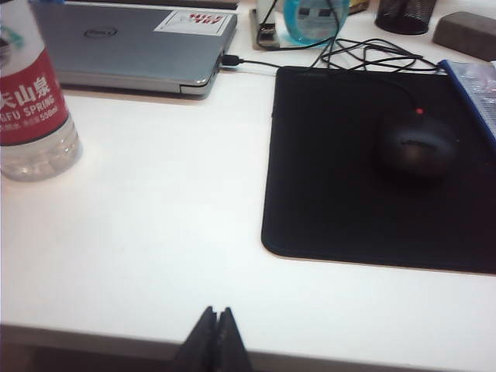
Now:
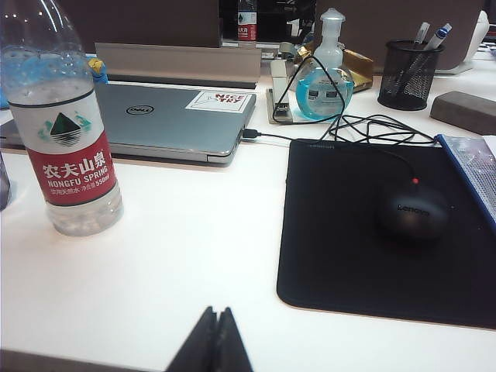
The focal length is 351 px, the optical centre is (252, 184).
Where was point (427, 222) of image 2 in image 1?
[433, 157]
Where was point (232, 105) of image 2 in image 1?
[210, 27]
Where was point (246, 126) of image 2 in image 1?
[225, 52]
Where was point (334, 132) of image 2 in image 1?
[326, 58]
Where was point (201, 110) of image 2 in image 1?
[173, 32]
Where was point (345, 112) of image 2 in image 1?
[339, 36]
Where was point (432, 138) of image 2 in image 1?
[435, 64]
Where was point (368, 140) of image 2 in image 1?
[365, 67]
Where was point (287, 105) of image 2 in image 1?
[272, 26]
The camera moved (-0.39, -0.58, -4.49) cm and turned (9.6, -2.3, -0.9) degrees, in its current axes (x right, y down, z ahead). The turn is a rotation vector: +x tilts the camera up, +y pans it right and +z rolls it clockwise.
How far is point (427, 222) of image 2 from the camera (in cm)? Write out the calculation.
In image 1: (433, 157)
Lens distortion: small
With the camera's turn undone = (433, 157) rotated by (-9.6, 2.3, 0.9) degrees = (452, 219)
Parallax in x = 452 − 427 = 25 px
Pixels from centre = 452 − 252 = 200 px
Depth = (focal length × move right − pixels from centre × move ahead) / parallax = (351 × (-0.39) − 200 × (-4.49)) / 25 = (-136.89 − (-898)) / 25 = 761.11 / 25 = 30.4 cm
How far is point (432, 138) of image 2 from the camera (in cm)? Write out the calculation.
In image 1: (435, 64)
Lens distortion: small
With the camera's turn undone = (435, 64) rotated by (-9.6, 2.3, 0.9) degrees = (447, 128)
Parallax in x = 447 − 432 = 15 px
Pixels from centre = 447 − 252 = 195 px
Depth = (focal length × move right − pixels from centre × move ahead) / parallax = (351 × (-0.39) − 195 × (-4.49)) / 15 = (-136.89 − (-875.55)) / 15 = 738.66 / 15 = 49.2 cm
